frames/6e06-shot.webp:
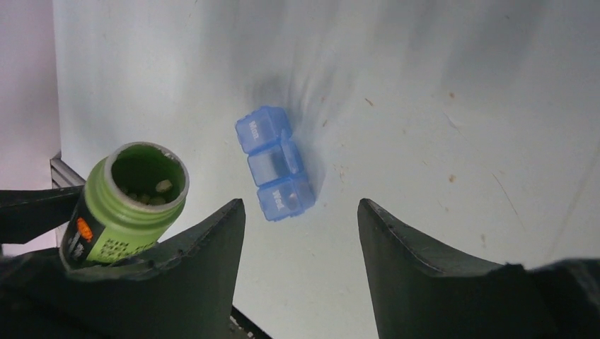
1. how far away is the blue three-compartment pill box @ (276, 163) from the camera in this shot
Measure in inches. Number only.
9.2
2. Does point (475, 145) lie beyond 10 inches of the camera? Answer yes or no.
No
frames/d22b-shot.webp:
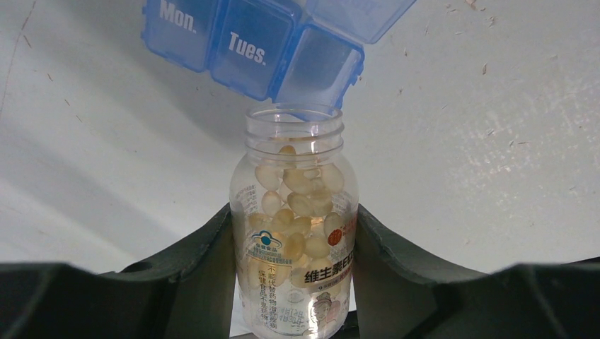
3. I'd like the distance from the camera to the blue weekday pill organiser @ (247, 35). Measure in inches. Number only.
4.5
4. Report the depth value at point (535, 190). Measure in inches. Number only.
6.7
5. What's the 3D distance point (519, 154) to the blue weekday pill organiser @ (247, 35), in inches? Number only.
5.7
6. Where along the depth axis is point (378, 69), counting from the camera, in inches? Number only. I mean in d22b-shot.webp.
5.5
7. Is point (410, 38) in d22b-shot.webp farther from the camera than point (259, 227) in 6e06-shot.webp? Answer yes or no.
No
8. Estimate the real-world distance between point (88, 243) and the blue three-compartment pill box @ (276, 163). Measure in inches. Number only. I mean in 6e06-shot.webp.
5.0
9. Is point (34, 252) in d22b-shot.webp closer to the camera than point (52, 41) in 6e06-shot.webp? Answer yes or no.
Yes
